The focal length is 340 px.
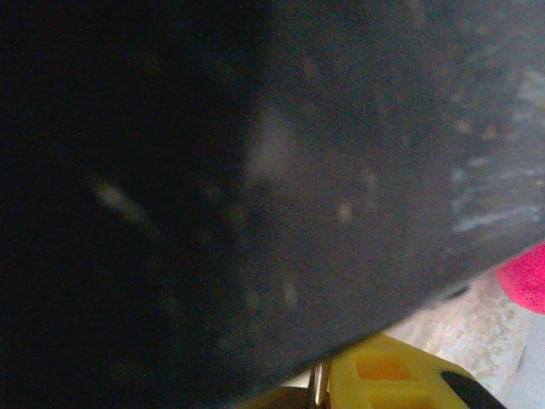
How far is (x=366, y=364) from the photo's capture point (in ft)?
0.233

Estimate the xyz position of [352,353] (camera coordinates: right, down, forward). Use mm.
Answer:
(18, 31, 70)

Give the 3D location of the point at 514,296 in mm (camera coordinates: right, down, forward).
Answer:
(202, 72, 269)

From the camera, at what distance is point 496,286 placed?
0.312 metres

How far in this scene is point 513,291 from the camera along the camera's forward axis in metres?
0.267

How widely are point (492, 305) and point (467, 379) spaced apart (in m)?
0.322

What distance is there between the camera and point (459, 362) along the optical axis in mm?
293

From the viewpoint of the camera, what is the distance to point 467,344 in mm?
295

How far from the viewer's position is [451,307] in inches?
10.00

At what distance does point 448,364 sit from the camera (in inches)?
2.54

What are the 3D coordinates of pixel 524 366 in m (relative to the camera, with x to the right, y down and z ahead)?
(0.379, 0.234, 0.488)

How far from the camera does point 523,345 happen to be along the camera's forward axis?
436mm

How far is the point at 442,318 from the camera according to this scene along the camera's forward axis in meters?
0.247
